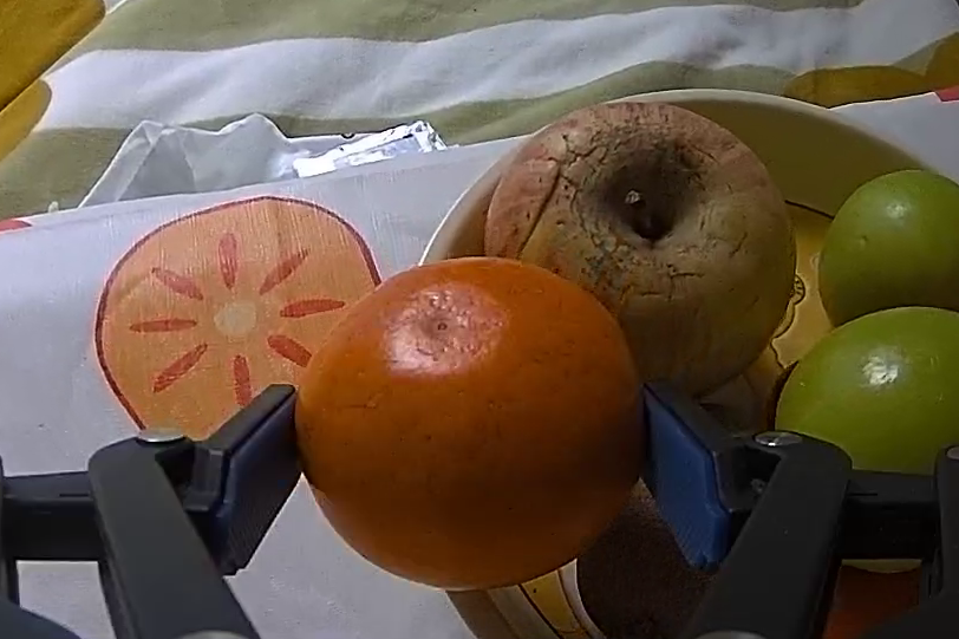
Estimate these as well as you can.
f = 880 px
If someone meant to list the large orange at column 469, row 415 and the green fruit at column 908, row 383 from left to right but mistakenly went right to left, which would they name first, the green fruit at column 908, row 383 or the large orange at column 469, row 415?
The green fruit
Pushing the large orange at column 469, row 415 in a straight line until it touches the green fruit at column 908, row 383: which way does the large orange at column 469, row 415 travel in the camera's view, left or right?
Right
